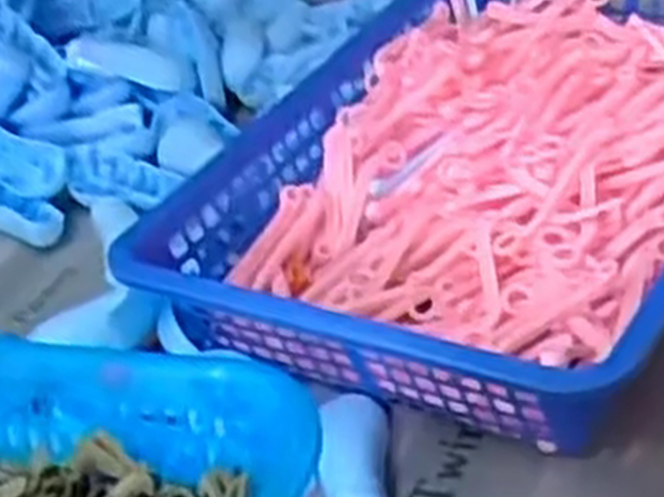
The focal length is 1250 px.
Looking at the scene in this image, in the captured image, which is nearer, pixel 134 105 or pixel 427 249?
pixel 427 249

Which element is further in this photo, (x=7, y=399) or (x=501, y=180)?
(x=501, y=180)

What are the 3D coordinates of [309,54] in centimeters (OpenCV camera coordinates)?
(-1.2, -10.3, 67.6)

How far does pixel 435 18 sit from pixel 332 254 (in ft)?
0.552

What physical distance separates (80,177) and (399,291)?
208mm

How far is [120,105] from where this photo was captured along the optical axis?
26.24 inches

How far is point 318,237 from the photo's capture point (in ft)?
1.771

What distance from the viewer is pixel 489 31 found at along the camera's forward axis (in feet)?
1.967

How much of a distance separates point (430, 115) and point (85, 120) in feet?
0.635

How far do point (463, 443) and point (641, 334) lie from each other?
0.091 m

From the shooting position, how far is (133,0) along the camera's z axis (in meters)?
0.757

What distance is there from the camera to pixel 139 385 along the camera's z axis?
1.467ft

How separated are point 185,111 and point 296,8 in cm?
12.3

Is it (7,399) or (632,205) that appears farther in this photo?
(632,205)

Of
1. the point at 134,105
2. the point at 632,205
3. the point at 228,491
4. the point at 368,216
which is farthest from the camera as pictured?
the point at 134,105

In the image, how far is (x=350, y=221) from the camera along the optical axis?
1.787ft

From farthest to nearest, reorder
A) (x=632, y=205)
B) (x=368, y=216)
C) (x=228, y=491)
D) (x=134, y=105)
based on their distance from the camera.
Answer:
(x=134, y=105) > (x=368, y=216) > (x=632, y=205) > (x=228, y=491)

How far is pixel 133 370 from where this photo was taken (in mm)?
445

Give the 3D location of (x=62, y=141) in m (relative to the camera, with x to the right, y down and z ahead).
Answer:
(-0.135, -0.054, 0.644)

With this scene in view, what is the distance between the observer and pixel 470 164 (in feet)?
1.783

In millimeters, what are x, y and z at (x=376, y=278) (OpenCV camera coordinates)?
(18, 12, 513)

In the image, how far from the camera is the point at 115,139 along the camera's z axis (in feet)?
2.111

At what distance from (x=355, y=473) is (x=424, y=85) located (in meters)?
0.211
